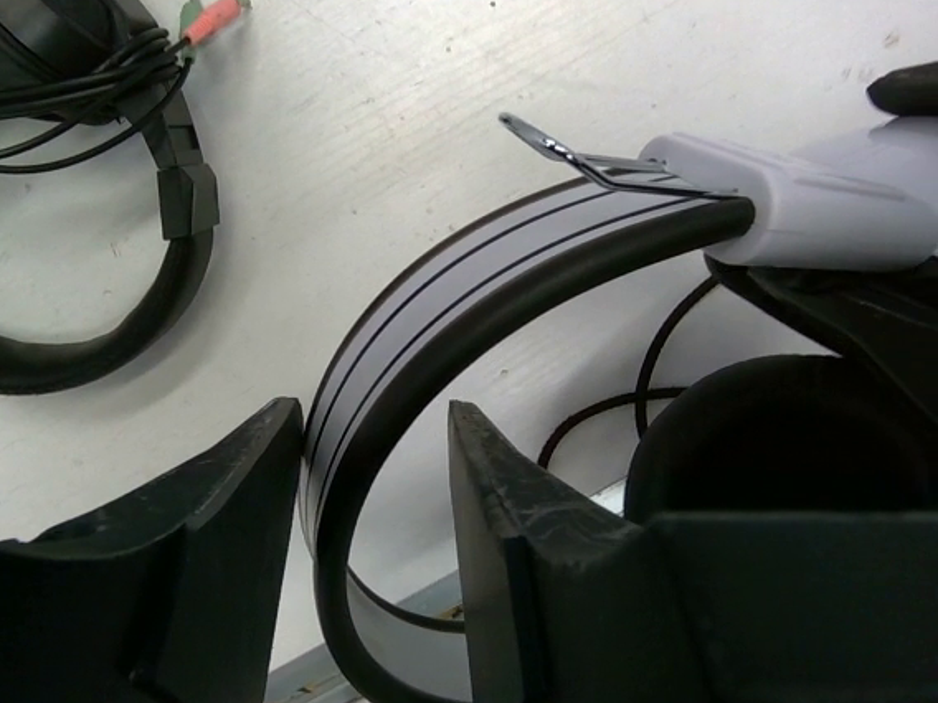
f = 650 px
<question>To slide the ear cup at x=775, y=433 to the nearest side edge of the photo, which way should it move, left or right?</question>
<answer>right</answer>
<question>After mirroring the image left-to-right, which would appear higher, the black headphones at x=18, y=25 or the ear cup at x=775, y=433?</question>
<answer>the black headphones</answer>
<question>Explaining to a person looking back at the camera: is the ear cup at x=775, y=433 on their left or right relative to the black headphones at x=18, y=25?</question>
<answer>left</answer>
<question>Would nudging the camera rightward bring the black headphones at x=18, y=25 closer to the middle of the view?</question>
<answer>no</answer>
